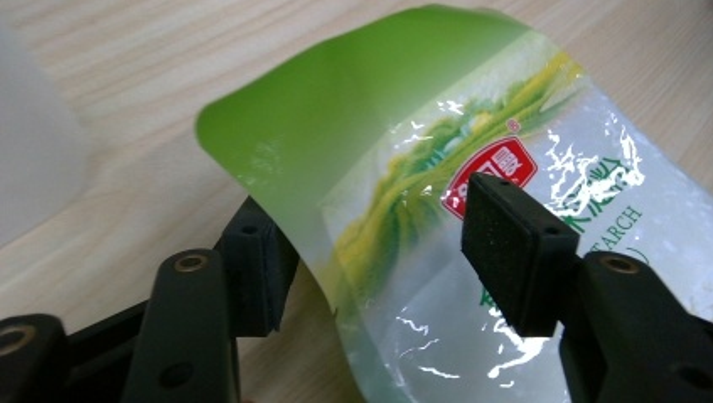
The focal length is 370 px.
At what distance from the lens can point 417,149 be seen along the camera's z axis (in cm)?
11.3

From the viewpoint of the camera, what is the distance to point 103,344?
0.066 m

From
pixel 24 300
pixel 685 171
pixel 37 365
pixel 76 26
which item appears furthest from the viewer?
pixel 685 171

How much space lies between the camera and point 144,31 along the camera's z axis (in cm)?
12.4

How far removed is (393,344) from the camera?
99 mm

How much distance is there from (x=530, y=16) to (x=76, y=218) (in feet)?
0.681

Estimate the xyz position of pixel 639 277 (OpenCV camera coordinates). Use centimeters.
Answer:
(5.3, 1.4, 6.7)

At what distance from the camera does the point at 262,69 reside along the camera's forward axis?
0.434 ft

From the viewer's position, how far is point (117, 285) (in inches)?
4.08

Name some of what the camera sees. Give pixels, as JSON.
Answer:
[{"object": "glossy green-and-clear plastic food pouch", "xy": [430, 238]}]

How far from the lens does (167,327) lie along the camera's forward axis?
54mm

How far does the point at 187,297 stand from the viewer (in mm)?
61

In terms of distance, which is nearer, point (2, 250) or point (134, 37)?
point (2, 250)

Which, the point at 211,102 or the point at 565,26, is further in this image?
the point at 565,26

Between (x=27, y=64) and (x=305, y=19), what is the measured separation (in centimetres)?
9.1

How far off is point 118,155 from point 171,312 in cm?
7.7

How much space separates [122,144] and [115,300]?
4.7 centimetres

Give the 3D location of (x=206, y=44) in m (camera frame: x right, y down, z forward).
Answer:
(-0.053, -0.055, 0.129)
